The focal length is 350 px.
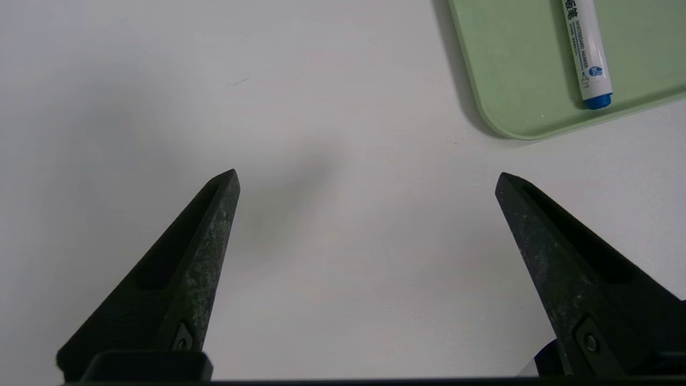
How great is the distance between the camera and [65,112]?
23.9 cm

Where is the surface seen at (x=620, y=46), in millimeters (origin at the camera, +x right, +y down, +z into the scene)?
(190, -102, 234)

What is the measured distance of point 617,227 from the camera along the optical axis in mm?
242

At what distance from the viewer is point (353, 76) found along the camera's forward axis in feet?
0.78

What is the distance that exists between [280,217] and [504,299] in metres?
0.17

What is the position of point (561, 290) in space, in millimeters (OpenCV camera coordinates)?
(56, 24, 87)

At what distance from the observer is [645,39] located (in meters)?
0.23

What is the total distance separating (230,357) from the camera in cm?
24.6

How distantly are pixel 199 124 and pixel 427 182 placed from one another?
164 millimetres

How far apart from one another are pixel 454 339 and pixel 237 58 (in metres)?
0.25

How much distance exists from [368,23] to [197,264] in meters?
0.21

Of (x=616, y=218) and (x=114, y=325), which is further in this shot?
(x=616, y=218)

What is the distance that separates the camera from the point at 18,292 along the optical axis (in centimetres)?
24.4

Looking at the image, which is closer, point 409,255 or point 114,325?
point 114,325

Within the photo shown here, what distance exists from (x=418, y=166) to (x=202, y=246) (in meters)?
0.18

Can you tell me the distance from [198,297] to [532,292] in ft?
0.78

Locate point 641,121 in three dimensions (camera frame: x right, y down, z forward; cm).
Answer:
(20.9, -5.2, 23.9)

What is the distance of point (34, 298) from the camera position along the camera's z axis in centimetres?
24.4

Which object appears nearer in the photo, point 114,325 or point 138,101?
point 114,325

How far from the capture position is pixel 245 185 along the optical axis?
9.49 inches

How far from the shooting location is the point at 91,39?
0.24 meters
